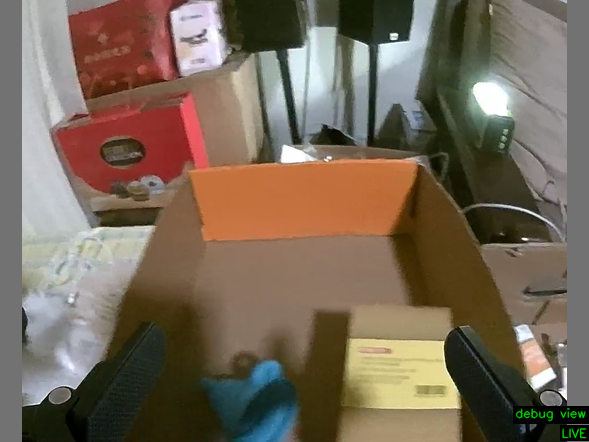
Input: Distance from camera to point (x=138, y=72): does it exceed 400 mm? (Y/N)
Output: Y
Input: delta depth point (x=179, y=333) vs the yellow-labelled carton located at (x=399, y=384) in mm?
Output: 103 mm
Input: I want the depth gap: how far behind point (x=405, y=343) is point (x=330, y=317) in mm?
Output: 90 mm
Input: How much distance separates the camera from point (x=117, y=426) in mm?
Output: 65 mm
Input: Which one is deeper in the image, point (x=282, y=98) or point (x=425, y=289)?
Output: point (x=282, y=98)
